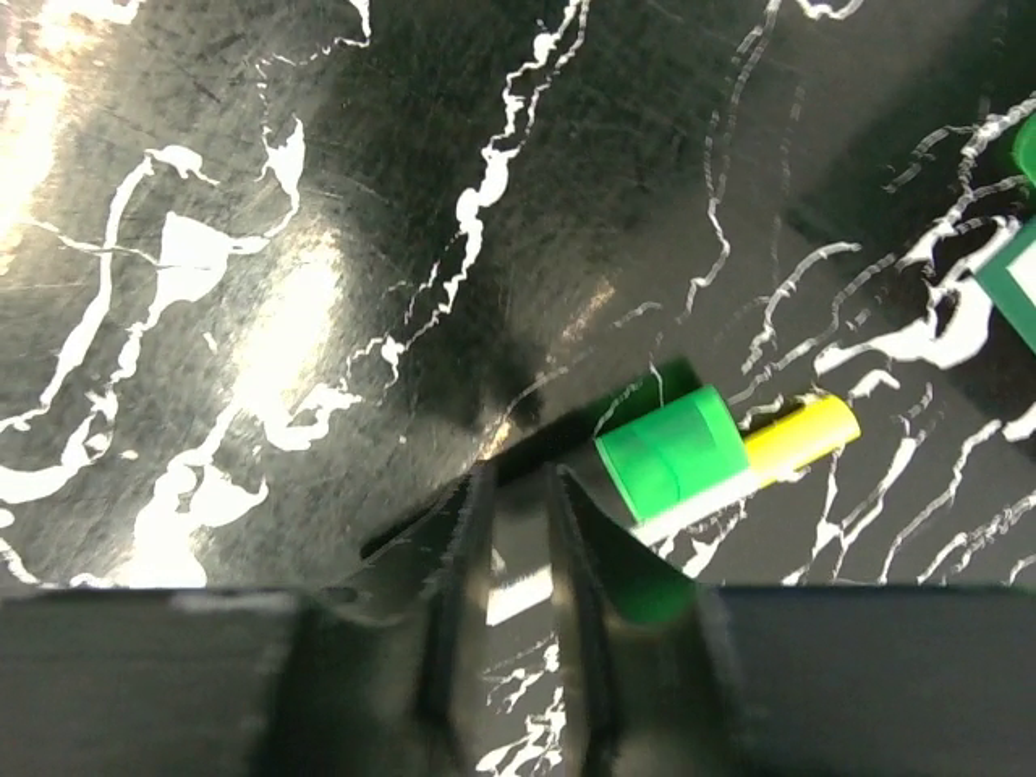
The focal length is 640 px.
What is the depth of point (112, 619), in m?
0.034
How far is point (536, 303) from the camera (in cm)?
14.8
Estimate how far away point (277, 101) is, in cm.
12.1
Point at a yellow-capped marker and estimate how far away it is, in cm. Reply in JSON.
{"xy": [826, 424], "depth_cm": 16.8}
